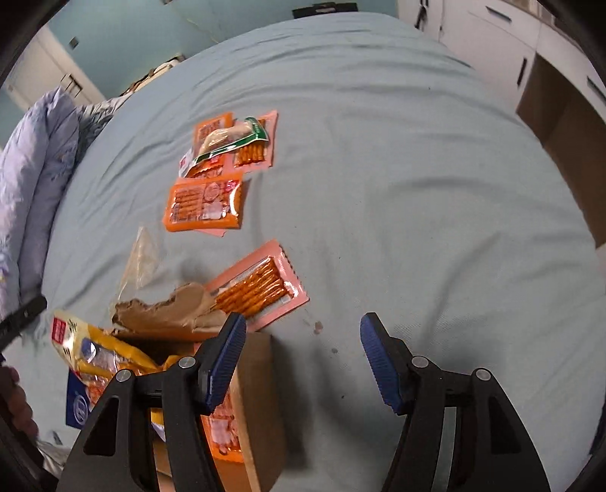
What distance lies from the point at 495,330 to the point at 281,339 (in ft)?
0.56

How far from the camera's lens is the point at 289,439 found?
5.29 inches

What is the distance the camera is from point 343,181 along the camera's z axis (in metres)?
0.21

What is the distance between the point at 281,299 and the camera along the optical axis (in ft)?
0.58

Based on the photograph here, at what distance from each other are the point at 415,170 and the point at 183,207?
24.1 centimetres

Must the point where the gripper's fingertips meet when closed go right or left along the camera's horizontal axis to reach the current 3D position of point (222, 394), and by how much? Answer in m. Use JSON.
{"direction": "left", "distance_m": 0.030}

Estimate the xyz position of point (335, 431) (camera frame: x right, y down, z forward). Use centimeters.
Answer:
(2.3, 13.0, 13.2)

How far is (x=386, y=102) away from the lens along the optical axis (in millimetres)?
237

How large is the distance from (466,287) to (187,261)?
0.25m

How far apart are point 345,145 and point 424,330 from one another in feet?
0.61

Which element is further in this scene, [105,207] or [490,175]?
[105,207]

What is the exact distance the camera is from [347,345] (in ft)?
0.51

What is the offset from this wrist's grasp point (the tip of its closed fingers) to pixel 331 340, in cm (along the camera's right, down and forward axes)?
(2.0, 2.8, 3.0)

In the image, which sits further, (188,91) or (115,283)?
(188,91)

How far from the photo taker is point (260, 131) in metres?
0.25

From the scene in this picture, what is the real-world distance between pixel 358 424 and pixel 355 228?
15.2cm

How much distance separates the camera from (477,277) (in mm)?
149

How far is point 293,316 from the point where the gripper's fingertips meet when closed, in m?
0.04

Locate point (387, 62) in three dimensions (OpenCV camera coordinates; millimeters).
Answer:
(139, -306, 276)

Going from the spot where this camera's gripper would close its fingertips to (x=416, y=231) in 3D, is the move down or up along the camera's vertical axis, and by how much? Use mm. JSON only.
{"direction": "up", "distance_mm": 52}

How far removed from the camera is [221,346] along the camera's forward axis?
85 mm

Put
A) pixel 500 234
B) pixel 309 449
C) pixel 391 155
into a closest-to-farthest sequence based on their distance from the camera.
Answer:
pixel 309 449, pixel 500 234, pixel 391 155

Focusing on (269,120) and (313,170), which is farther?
(269,120)

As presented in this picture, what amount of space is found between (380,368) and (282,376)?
3.85 inches

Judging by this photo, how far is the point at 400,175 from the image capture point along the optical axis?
0.643ft

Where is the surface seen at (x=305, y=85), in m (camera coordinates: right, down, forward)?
(0.004, -0.239, 0.283)

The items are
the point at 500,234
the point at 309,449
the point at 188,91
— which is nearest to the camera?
the point at 309,449
